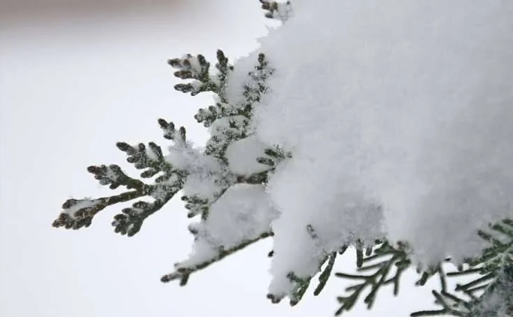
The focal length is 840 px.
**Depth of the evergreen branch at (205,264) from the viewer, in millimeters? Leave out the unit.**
220

